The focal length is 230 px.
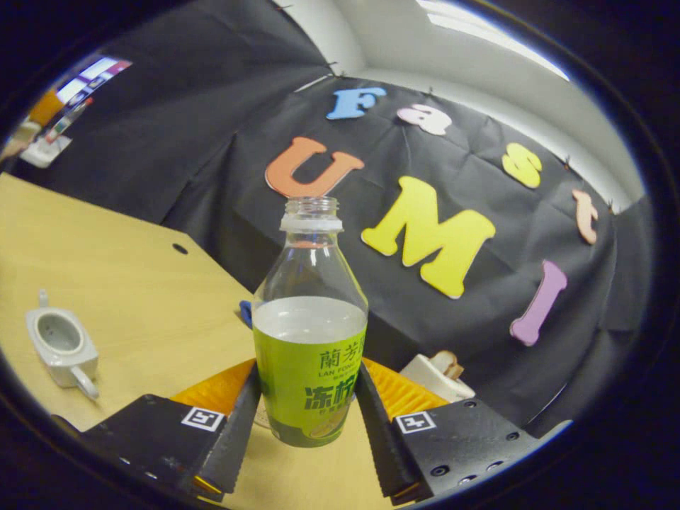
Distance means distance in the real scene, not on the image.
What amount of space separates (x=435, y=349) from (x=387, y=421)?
57.4 cm

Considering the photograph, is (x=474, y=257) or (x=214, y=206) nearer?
(x=474, y=257)

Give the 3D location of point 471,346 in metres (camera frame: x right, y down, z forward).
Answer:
(0.385, 0.288, 0.521)

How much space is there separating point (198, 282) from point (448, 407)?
590mm

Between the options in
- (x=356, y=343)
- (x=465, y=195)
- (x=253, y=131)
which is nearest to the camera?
(x=356, y=343)

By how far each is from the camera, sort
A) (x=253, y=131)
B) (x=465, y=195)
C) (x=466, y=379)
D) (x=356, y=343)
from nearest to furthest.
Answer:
(x=356, y=343), (x=466, y=379), (x=465, y=195), (x=253, y=131)

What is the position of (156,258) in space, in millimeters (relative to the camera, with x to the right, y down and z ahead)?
(-460, 8, 438)

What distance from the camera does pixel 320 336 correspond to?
96mm

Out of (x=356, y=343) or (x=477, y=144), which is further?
(x=477, y=144)

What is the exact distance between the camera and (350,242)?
0.685 meters

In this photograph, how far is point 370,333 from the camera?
0.592 m

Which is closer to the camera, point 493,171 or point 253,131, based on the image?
point 493,171

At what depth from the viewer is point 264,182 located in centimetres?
79.1

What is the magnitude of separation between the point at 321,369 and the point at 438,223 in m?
0.669

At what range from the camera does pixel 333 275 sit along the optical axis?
111 mm

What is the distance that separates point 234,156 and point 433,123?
93.0cm

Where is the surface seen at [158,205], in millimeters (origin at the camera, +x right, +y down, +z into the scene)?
(-809, -264, 761)

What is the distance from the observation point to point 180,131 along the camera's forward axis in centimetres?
67.6

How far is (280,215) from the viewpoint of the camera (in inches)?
28.88

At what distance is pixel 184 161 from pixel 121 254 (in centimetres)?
70.7

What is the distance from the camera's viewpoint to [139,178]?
2.052 feet

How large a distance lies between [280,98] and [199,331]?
53.28 inches

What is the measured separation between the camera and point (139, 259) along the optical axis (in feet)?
1.211
